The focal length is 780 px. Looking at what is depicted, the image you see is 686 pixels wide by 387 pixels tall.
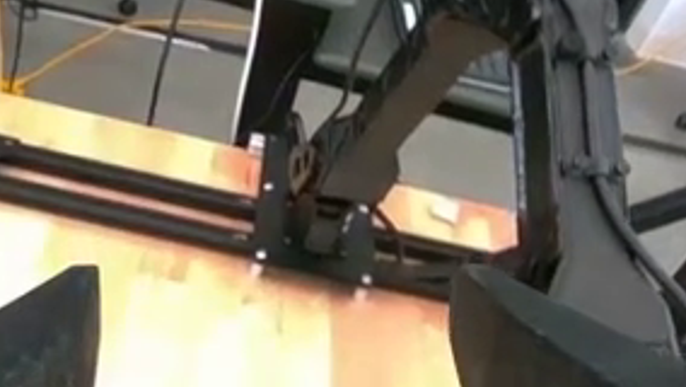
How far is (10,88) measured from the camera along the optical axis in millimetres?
2174

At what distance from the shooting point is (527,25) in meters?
0.471

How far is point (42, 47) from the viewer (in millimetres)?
2397

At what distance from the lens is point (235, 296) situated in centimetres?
74.6

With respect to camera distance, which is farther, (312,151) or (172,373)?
(312,151)

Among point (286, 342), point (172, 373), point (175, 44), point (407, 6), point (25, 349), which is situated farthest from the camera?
point (175, 44)

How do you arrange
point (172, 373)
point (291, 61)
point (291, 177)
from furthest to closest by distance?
point (291, 61), point (291, 177), point (172, 373)

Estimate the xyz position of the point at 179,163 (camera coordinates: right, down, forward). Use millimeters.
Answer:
(-181, -33, 849)

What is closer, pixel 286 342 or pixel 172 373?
pixel 172 373

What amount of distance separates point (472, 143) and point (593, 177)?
221.4cm

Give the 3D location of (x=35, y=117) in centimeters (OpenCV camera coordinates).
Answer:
(-34.5, -8.5, 83.3)

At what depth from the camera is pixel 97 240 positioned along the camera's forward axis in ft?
2.429

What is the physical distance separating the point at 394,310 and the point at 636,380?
0.733m

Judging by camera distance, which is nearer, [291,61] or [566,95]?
[566,95]

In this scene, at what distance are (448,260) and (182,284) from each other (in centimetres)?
28.5

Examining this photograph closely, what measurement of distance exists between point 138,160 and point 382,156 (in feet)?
0.965

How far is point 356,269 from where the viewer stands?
0.796 m

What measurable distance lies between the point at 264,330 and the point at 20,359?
0.665 meters

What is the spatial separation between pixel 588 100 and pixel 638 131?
111.82 inches

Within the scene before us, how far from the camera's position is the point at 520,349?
0.303 feet

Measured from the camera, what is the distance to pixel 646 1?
3.683 meters

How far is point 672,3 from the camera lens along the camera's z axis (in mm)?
3556

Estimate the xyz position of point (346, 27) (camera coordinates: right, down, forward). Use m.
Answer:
(0.001, -0.225, 1.070)
